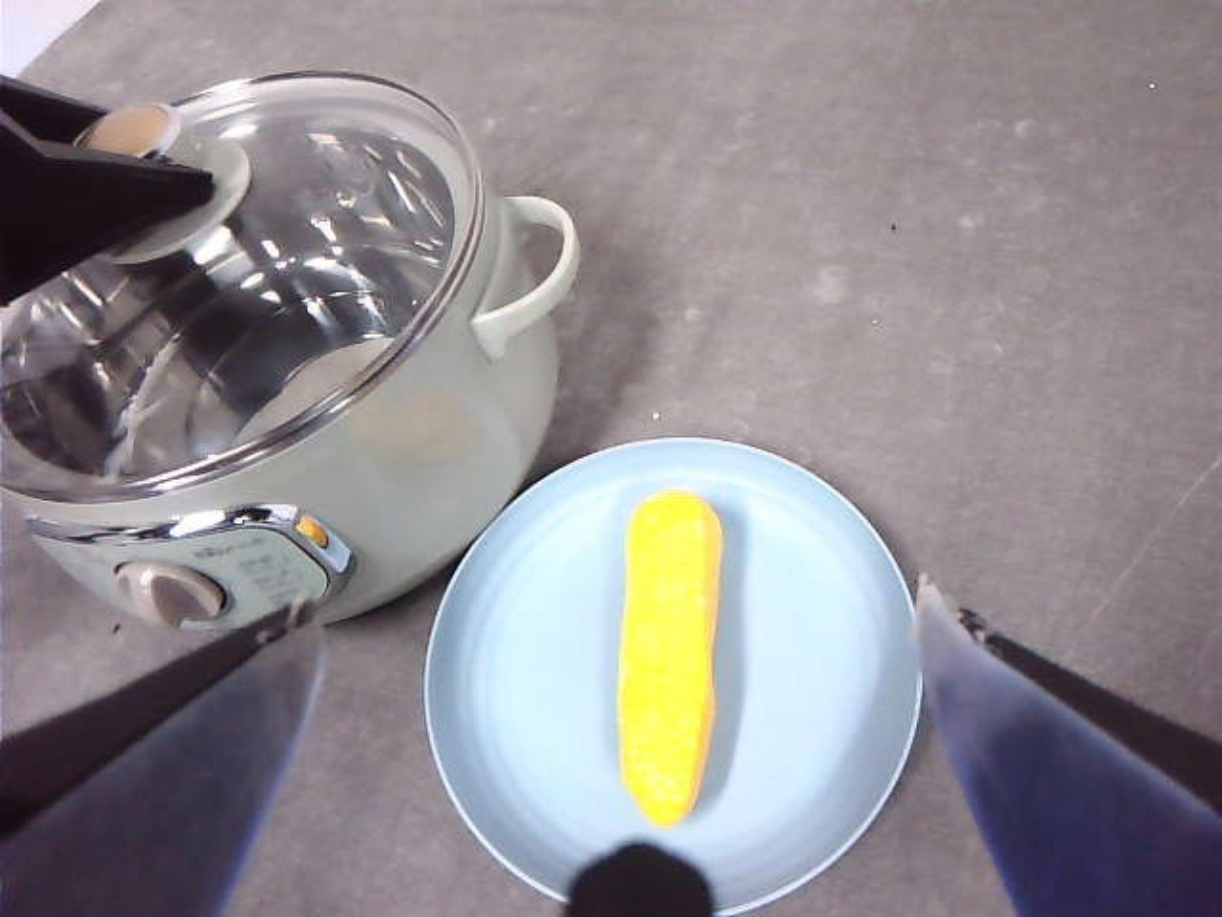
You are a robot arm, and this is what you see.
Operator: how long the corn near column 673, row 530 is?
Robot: 13.1 centimetres
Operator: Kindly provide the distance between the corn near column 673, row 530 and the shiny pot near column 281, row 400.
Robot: 23.7 centimetres
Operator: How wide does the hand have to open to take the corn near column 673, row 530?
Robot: 3.5 centimetres
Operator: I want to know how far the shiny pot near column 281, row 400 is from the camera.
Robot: 46.3 centimetres
